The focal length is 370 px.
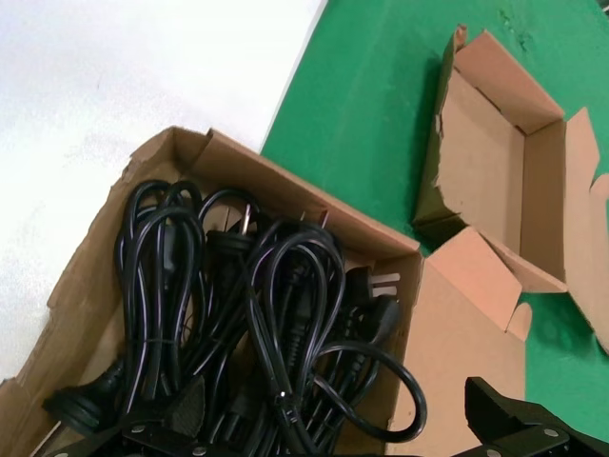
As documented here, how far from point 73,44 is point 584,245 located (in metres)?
0.62

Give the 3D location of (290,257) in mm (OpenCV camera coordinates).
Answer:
(-10, 16, 228)

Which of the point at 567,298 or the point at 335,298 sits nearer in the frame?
the point at 335,298

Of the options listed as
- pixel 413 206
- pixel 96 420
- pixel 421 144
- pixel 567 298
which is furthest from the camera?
pixel 567 298

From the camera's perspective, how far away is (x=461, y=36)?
16.55 inches

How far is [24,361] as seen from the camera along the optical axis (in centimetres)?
19.7

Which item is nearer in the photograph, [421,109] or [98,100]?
[98,100]

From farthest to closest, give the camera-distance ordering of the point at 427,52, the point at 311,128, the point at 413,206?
1. the point at 427,52
2. the point at 413,206
3. the point at 311,128

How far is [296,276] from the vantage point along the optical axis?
0.23 meters

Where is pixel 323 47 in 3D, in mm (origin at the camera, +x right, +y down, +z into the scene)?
(16, -177, 358)

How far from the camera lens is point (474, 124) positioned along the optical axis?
0.46m

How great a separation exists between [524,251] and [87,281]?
1.502 feet

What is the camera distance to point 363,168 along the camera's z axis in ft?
1.15

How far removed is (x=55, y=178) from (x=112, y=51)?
10.0 cm

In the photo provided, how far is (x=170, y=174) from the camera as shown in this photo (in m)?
0.25

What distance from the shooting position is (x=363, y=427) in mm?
230

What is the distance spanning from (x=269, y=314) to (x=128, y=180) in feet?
0.37

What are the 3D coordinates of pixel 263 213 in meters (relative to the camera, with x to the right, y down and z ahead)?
(-0.031, -0.012, 0.265)

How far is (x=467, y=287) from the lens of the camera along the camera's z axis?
0.33m

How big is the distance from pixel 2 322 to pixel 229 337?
0.397ft

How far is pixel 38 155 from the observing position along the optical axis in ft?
0.72

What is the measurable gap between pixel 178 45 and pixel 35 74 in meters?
0.10

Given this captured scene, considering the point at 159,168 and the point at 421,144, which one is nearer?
the point at 159,168
